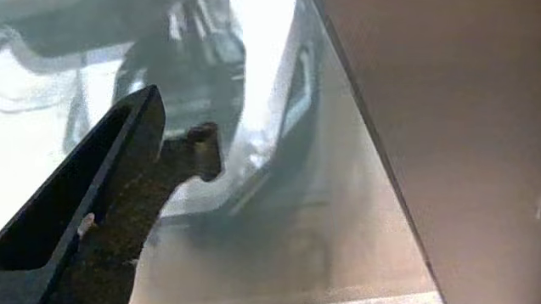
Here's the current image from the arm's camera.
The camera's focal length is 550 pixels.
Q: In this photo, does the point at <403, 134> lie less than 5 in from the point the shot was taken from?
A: Nope.
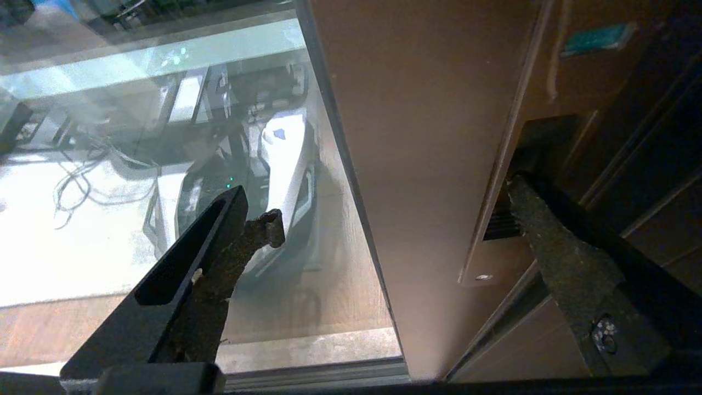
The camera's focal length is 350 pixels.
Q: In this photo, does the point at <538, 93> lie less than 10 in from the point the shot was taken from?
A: Yep.
